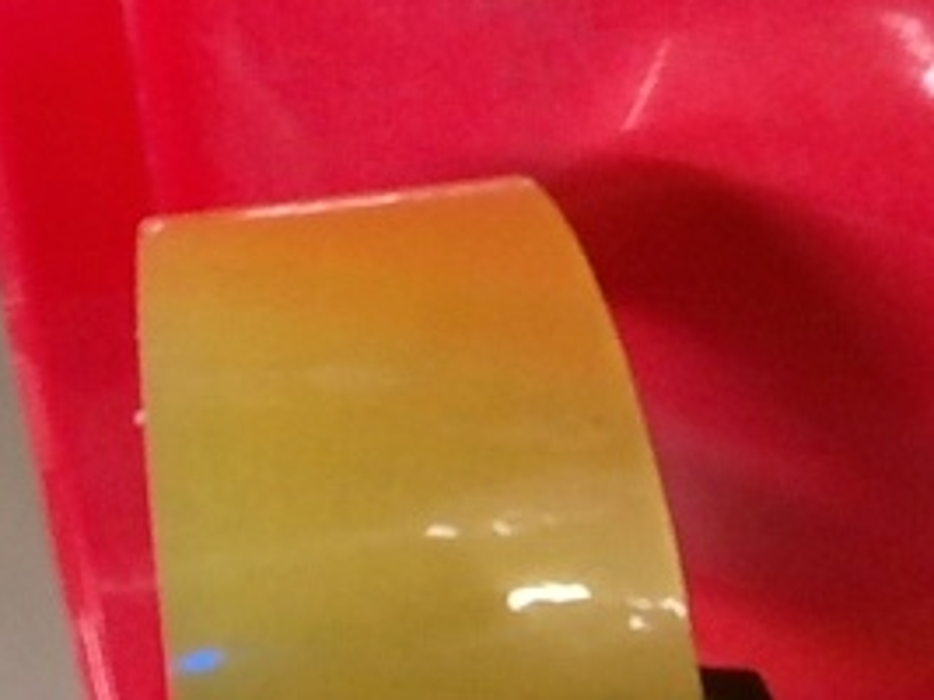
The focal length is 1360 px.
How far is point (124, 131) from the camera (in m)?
0.286
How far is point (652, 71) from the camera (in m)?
0.183
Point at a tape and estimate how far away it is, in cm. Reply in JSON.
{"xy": [400, 586], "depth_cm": 12.7}
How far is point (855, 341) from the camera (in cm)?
17.2
